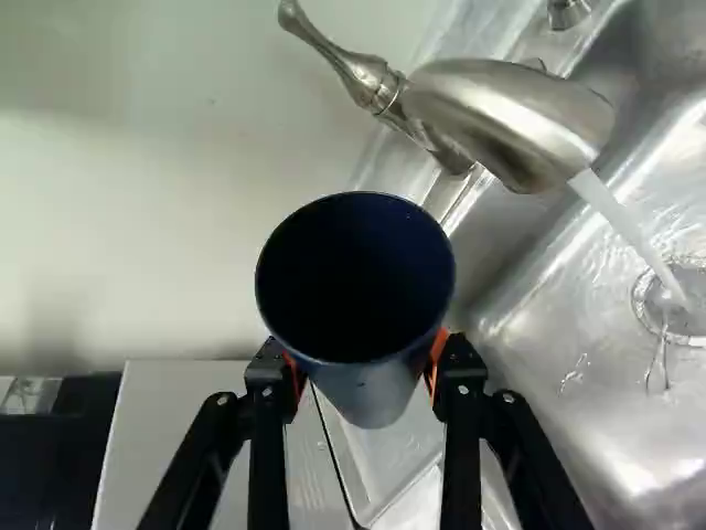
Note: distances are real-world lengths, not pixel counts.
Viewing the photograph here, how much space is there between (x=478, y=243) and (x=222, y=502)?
47.6 cm

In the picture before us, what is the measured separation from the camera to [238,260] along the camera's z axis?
44.0 cm

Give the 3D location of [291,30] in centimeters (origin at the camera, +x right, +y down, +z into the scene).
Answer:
(-5.8, -19.7, 20.9)

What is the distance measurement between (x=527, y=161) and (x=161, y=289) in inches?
19.91

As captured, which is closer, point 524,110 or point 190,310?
point 524,110

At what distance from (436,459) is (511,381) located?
0.197 metres

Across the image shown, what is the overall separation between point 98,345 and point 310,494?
42.4 centimetres

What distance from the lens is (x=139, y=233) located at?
0.358 m

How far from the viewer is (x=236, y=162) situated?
0.352 m

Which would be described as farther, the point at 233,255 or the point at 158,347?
the point at 158,347

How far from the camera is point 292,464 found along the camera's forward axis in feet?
1.276

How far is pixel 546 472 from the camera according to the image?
8.8 cm

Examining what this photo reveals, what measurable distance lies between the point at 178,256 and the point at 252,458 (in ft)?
1.316

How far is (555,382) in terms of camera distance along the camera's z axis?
384 mm

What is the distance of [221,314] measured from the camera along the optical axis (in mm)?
492

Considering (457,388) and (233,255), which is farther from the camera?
(233,255)

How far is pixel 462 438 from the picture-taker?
10.0cm

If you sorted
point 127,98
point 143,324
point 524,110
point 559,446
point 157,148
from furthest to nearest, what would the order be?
point 143,324
point 559,446
point 157,148
point 127,98
point 524,110

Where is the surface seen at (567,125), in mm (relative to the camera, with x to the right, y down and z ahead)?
(86, -63, 109)

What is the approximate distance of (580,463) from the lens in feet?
1.102

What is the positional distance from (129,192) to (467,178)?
0.434 m

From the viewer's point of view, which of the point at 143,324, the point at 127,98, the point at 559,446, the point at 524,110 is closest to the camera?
the point at 524,110

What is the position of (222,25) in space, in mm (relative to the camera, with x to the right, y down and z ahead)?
(-149, -262, 269)
